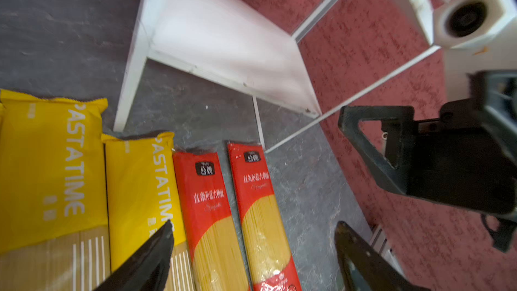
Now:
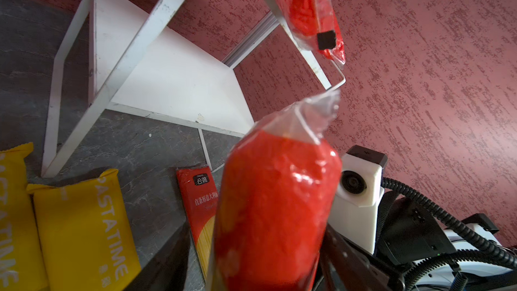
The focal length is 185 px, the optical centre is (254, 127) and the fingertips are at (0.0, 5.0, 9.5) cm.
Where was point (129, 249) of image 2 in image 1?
[176, 208]
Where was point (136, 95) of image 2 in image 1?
[180, 47]
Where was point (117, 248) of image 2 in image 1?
[166, 205]
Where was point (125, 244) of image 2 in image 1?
[173, 202]
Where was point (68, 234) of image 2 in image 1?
[127, 183]
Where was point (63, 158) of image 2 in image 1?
[126, 111]
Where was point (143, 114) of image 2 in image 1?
[186, 68]
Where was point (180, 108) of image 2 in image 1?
[228, 70]
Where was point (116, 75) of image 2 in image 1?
[148, 8]
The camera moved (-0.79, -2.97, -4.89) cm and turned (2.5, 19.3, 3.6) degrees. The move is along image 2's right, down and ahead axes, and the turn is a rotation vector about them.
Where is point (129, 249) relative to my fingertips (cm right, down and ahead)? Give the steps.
In image 1: (176, 208)
Lens distortion: small
Corrected for the turn = (176, 208) rotated by (-2.5, -19.3, -3.6) degrees = (91, 247)
Parallax in x = 91 - 129 = -38 px
Pixels from centre = 91 - 254 = -163 px
Depth = (focal length · move right - pixels from centre · move ahead) / parallax = (185 · (-0.79) - (-163) · (-4.89)) / (-38) = (-146.15 - 797.07) / (-38) = -943.22 / (-38) = 24.8 cm
Right of the camera ≈ -16.8 cm
Down from the camera ≈ 15.5 cm
Offset = (right, down, depth) - fingertips = (-16.8, 15.5, 24.8) - (0.0, 5.0, 9.5) = (-16.8, 10.5, 15.3) cm
Between the fingers? no
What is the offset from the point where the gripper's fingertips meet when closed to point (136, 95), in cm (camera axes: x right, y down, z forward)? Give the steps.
In image 1: (180, 47)
Lens distortion: small
Corrected for the turn = (180, 47) rotated by (-2.5, -19.3, -3.6) degrees = (89, 47)
Parallax in y = 47 - 95 = -48 px
Pixels from centre = 47 - 127 = -80 px
Depth = (focal length · move down - pixels from centre · move ahead) / parallax = (185 · (-2.97) - (-80) · (-4.89)) / (-48) = (-549.45 - 391.2) / (-48) = -940.65 / (-48) = 19.6 cm
Right of the camera ≈ -12.6 cm
Down from the camera ≈ -3.1 cm
Offset = (right, down, depth) - fingertips = (-12.6, -3.1, 19.6) - (0.0, 5.0, 9.5) = (-12.6, -8.1, 10.1) cm
Between the fingers? no
